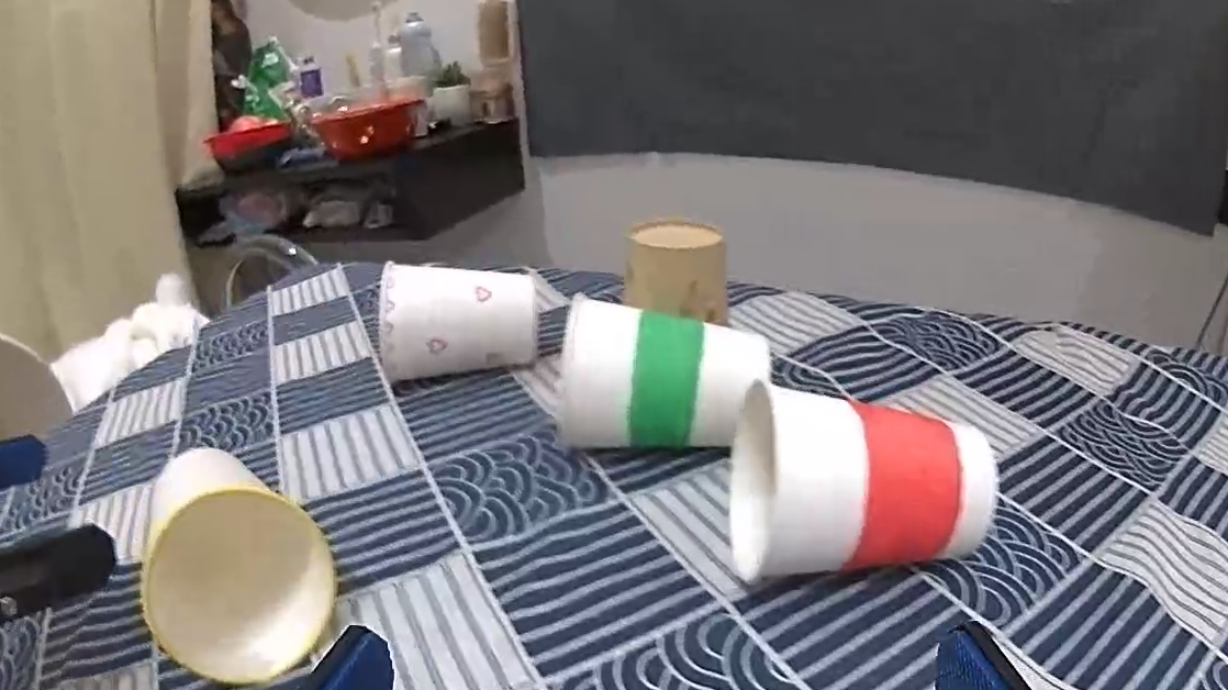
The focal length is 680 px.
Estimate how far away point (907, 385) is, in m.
0.376
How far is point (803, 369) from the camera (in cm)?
38.7
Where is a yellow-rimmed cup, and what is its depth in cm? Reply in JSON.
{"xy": [238, 586], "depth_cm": 20.4}
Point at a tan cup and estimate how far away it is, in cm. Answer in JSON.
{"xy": [671, 254], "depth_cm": 32.3}
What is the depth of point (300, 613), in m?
0.221
